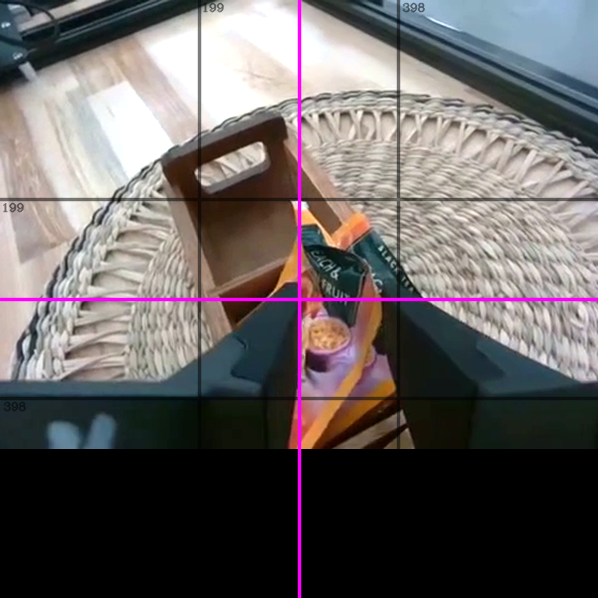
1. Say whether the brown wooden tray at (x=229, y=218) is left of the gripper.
yes
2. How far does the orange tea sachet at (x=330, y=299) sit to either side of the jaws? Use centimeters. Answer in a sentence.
The sideways correction needed to align the end effector with the orange tea sachet at (x=330, y=299) is 0.2 centimetres left.
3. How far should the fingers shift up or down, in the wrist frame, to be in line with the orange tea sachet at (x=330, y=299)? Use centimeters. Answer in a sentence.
In tool coordinates, the vertical delta from the gripper's pointing axis to the orange tea sachet at (x=330, y=299) is 1.0 centimetres down.
